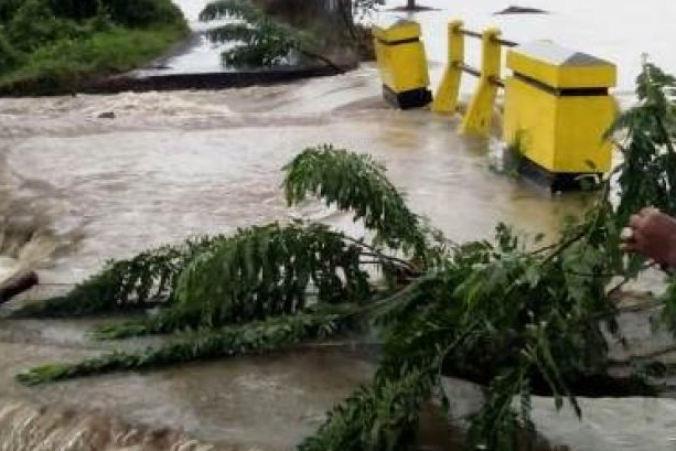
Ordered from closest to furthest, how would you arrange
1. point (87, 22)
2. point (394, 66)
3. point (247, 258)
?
point (247, 258) < point (394, 66) < point (87, 22)

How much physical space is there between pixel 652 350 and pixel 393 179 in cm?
498

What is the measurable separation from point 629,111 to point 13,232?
19.7 feet

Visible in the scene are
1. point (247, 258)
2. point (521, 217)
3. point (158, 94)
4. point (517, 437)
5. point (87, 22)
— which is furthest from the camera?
point (87, 22)

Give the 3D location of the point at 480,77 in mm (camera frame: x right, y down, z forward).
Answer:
(1380, -1435, 13467)

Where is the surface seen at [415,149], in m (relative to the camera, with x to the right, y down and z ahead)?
(0.71, -0.70, 12.66)

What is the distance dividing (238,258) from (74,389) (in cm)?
96

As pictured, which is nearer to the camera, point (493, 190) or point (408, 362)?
point (408, 362)

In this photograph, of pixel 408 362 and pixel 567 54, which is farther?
pixel 567 54

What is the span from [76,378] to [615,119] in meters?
2.93

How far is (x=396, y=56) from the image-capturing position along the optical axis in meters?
15.9

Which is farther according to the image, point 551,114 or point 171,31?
point 171,31

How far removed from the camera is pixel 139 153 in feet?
41.9

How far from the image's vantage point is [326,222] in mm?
9142

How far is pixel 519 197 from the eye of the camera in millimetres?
10089

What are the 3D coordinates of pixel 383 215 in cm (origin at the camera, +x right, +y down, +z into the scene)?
(22, -5, 660)

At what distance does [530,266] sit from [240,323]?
2.23 m

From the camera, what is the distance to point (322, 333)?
6355 mm

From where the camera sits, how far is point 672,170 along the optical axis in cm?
448

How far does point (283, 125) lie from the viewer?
48.2 ft

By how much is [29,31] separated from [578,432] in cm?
2189

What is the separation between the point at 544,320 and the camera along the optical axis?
4.55m

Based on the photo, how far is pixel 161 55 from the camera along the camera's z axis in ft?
84.4
